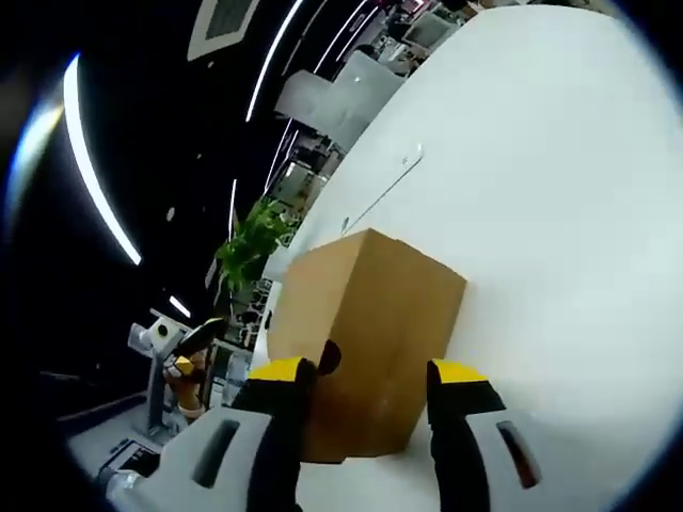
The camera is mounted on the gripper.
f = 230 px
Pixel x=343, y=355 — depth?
0.114 metres
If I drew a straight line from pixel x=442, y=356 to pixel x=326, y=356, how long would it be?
0.089 metres
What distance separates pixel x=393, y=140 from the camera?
0.438 metres
